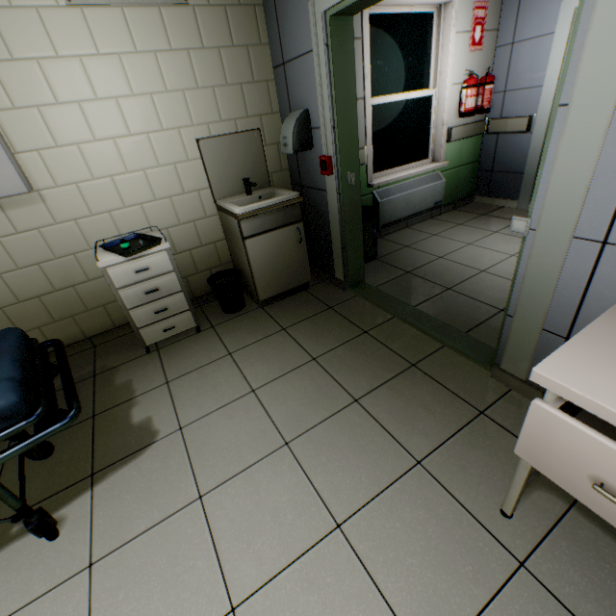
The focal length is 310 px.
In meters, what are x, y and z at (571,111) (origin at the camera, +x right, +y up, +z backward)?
(1.00, 0.74, -1.17)

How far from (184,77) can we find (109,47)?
0.50 m

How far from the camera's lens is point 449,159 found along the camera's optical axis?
4.32 meters

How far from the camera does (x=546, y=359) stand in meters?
0.90

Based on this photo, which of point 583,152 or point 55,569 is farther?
point 55,569

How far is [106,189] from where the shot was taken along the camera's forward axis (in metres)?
2.47

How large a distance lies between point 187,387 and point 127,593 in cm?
116

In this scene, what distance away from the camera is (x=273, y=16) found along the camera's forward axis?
245 cm

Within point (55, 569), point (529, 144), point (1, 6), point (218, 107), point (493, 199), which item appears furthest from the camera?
point (493, 199)

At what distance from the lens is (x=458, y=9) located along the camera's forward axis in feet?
11.3

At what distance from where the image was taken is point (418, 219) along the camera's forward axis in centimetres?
445

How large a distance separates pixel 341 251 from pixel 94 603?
105 inches

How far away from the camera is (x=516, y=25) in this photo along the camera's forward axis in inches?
145

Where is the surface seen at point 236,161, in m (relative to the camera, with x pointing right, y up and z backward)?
(-0.67, 1.37, -2.88)

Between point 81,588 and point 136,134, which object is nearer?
point 81,588

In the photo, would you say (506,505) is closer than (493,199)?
Yes

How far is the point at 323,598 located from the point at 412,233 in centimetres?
391

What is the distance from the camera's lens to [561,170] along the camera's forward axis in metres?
1.26

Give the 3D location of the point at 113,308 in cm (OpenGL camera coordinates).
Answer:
(-180, 0, -285)

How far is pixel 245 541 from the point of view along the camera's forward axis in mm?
1370

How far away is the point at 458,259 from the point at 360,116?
1886 mm

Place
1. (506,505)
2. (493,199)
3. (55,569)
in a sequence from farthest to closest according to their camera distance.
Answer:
(493,199), (55,569), (506,505)

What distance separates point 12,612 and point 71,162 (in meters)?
2.62
